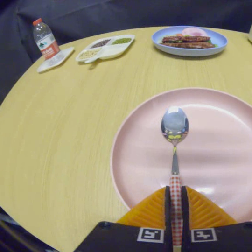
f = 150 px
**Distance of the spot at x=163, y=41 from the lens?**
0.300 metres.

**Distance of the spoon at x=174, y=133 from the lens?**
0.174 metres.

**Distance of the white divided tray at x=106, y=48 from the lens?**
0.370 metres.

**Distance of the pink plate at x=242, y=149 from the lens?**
0.135 metres.

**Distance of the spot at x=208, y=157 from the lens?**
0.146 metres.

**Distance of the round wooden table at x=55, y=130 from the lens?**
0.250 metres.

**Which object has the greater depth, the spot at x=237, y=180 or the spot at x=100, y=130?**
The spot at x=100, y=130.

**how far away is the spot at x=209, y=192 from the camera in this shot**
0.122 metres.

